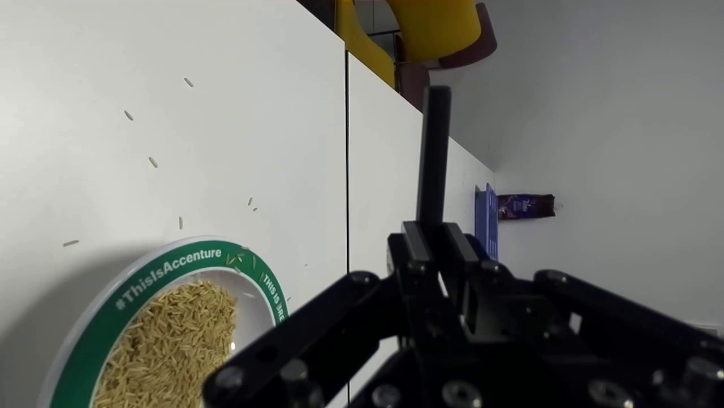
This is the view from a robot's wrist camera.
Checking the spot at pixel x=177, y=212 against the handle seen at x=435, y=156, the farther from the camera turns out to be the spot at pixel x=177, y=212.
Checking the spot at pixel x=555, y=60 against the spot at pixel x=8, y=241, the farther from the camera turns out to be the spot at pixel x=555, y=60.
Checking the spot at pixel x=5, y=266 against the spot at pixel x=274, y=257, the farther from the camera turns out to be the spot at pixel x=274, y=257.
Checking the spot at pixel x=160, y=237 against the spot at pixel x=217, y=202, the farther from the camera turns out to be the spot at pixel x=217, y=202.
Taking depth into account, the spot at pixel x=555, y=60 and the handle seen at x=435, y=156 are 1809 millimetres apart.
